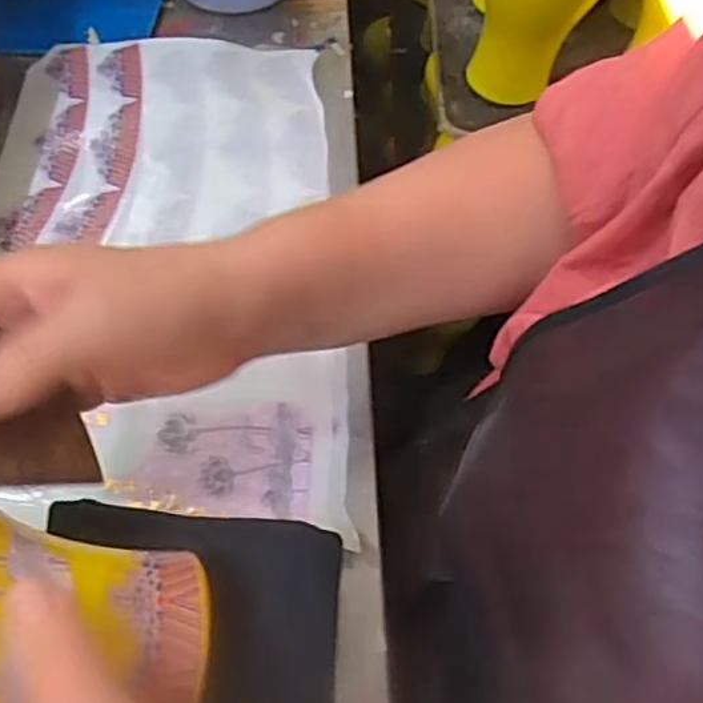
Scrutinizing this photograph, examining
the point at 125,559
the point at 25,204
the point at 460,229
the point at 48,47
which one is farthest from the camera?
the point at 48,47

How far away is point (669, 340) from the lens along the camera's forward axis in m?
0.238

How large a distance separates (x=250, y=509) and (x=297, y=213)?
166 mm

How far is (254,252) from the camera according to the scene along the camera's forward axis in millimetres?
300

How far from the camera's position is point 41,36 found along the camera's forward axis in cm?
57.0

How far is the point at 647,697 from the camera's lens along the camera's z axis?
0.223m

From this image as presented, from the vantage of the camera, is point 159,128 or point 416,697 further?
point 159,128

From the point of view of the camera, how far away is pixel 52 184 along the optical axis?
504mm

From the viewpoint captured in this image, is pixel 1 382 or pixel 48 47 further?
pixel 48 47

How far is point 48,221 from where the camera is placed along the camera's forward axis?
488 millimetres

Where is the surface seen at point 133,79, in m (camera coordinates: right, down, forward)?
(-0.167, -0.210, 0.553)

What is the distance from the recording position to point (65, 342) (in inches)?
9.85

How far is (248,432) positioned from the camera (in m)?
0.428

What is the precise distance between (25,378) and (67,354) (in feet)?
0.052

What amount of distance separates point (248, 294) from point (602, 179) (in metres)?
0.154

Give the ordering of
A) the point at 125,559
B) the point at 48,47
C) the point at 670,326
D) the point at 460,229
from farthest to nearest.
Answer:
the point at 48,47 → the point at 460,229 → the point at 125,559 → the point at 670,326

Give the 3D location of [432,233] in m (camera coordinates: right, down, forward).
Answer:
(0.035, -0.055, 0.355)

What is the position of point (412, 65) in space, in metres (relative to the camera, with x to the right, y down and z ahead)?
(0.085, -0.421, 1.115)

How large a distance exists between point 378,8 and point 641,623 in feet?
3.732

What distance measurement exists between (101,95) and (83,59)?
5.2cm

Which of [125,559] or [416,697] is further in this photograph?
[416,697]

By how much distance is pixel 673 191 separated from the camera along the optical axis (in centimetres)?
27.8

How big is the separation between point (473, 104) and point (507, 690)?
0.542m
